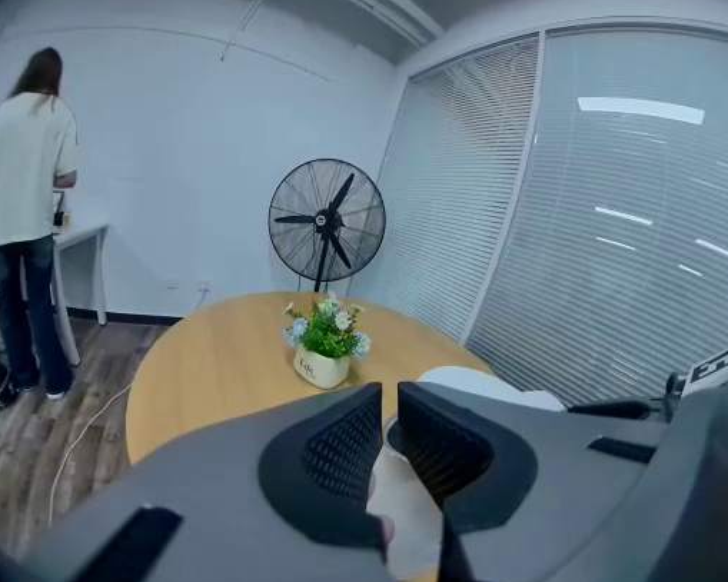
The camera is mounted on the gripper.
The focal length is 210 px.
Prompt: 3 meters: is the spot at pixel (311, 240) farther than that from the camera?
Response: No.

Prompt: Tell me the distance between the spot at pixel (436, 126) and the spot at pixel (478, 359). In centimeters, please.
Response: I get 134.1 centimeters.

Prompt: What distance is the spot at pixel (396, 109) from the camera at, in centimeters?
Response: The depth is 142.9 centimeters.

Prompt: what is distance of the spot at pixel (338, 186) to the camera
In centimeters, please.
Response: Roughly 124.4 centimeters from the viewpoint.

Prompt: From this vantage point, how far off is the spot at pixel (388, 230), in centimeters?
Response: 142.0 centimeters or so.

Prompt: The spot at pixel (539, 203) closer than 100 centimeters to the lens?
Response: Yes.

